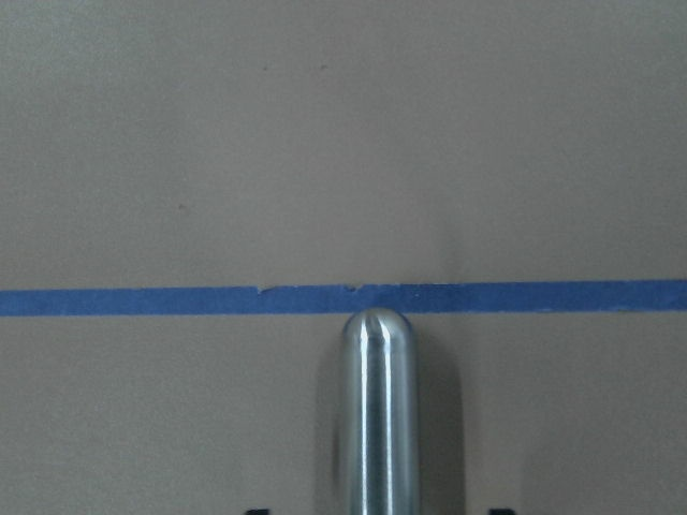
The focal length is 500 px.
From the look of it, pixel (x=121, y=292) is 0.174 m from the camera.
From the look of it, pixel (x=230, y=202) is 0.175 m from the camera.
From the look of it, pixel (x=472, y=338) is 0.158 m from the camera.
From the look of it, pixel (x=473, y=256) is 0.165 m from the camera.
From the look of it, pixel (x=307, y=395) is 0.166 m from the camera.
From the look of it, pixel (x=450, y=123) is 0.170 m from the camera.
Between pixel (x=472, y=338) and pixel (x=230, y=202), the distance is 0.094 m.
